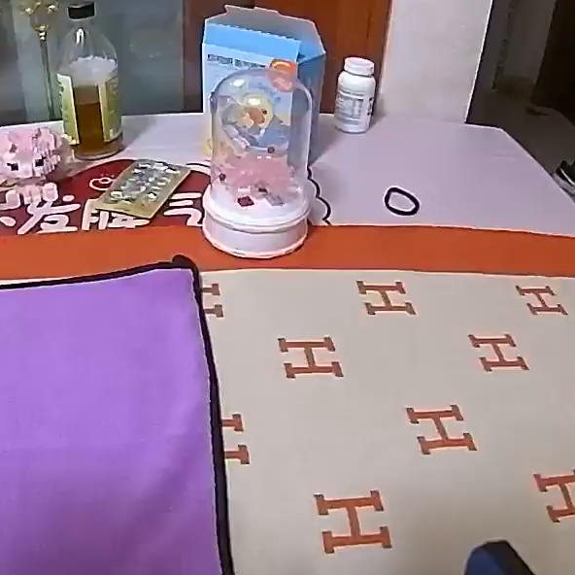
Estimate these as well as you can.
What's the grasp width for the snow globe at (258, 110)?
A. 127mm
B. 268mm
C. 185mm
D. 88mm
D. 88mm
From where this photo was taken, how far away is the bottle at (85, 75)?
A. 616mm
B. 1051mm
A. 616mm
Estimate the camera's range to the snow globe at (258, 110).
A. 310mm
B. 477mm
B. 477mm
